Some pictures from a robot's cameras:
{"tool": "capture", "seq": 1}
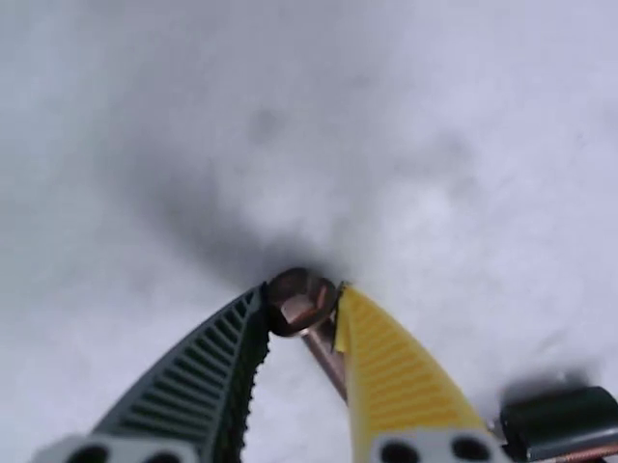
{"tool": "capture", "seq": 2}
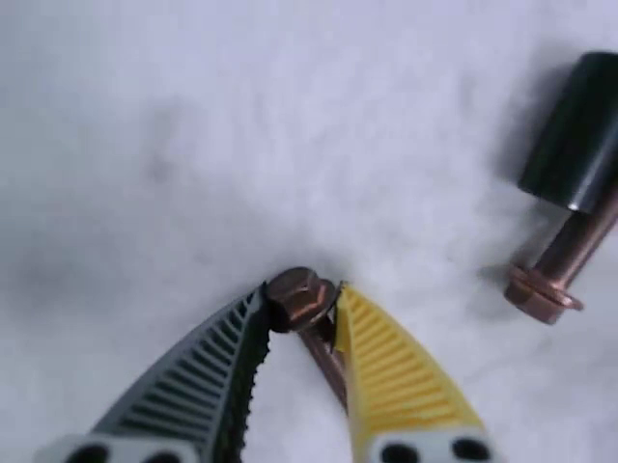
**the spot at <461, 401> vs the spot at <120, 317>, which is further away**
the spot at <120, 317>

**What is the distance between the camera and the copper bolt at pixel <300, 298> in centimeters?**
11.3 cm

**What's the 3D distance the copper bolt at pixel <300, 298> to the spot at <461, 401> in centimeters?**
4.5 cm

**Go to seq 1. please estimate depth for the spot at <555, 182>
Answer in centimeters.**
12.1 cm

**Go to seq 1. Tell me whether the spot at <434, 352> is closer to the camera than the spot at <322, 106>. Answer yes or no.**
no

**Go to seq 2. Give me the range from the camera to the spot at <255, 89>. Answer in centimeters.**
10.8 cm

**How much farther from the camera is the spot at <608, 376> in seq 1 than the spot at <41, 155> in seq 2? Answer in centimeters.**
3.8 cm

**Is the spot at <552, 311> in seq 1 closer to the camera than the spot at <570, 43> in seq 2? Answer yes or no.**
no

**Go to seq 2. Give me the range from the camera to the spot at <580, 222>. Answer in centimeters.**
11.0 cm

